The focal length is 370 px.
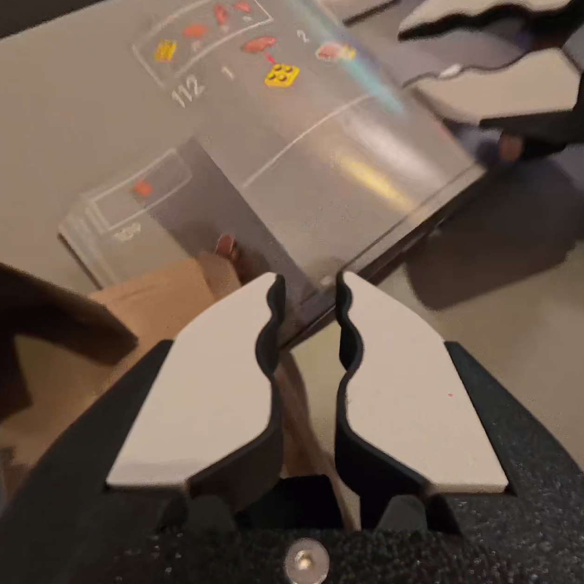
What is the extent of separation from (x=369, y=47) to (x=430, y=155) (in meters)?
0.151

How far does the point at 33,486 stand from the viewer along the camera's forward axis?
63 millimetres

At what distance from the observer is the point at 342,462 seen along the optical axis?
71mm

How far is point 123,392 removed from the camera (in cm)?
8.0

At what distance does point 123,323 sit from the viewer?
190 mm

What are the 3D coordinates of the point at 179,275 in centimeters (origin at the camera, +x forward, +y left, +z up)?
(20.1, 5.9, 0.8)

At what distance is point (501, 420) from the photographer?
0.070 meters

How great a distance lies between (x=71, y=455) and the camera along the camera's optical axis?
67 mm

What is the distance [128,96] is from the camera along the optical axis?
24.7 centimetres

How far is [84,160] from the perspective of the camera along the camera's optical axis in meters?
0.229

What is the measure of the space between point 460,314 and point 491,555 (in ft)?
0.644

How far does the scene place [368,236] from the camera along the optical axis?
174 millimetres

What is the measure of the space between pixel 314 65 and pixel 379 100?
3.7cm

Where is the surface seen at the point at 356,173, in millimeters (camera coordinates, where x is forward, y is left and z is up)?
(178, -31, 56)

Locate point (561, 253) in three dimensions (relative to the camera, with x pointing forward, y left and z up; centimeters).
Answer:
(25.0, -18.7, 2.6)

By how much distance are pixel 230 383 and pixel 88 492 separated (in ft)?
0.101
